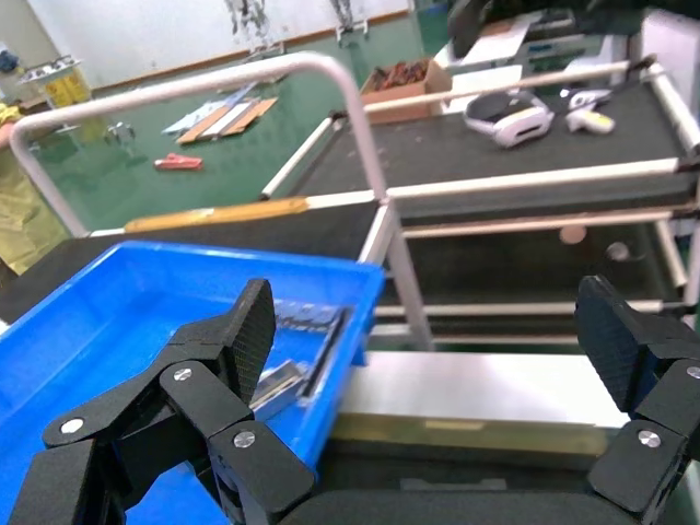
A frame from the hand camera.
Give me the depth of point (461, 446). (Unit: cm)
I'd estimate 62.8 cm.

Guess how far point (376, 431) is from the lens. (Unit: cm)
About 67.3 cm.

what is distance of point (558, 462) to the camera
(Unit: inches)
Approximately 23.0 in.

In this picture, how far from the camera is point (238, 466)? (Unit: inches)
It's about 3.2 in away.

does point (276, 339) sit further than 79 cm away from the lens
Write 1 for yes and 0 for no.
0

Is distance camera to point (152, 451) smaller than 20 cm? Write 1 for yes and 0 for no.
1

